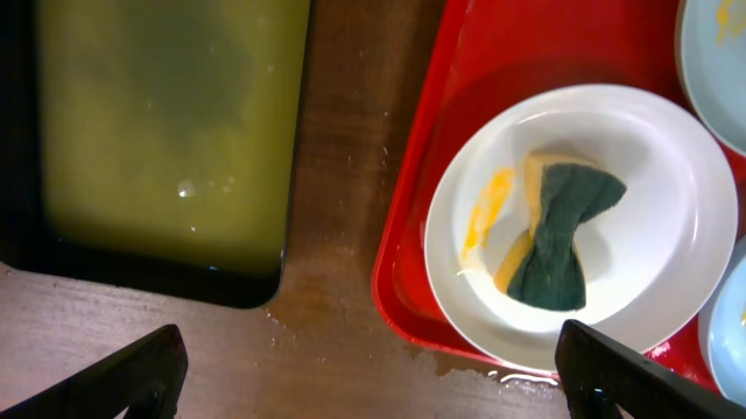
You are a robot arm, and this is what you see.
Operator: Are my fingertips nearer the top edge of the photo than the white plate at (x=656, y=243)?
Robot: No.
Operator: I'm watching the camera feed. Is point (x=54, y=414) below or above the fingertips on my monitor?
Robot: Below.
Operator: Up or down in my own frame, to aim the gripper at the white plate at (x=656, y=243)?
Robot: Down.
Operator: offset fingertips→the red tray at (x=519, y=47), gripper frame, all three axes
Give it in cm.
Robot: Right by 9 centimetres / up by 6 centimetres / forward by 18 centimetres.
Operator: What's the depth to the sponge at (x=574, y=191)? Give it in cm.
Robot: 21 centimetres.
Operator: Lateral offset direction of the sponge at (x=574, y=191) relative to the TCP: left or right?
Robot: Right.
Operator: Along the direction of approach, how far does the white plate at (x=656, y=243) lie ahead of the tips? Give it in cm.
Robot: 15 centimetres.
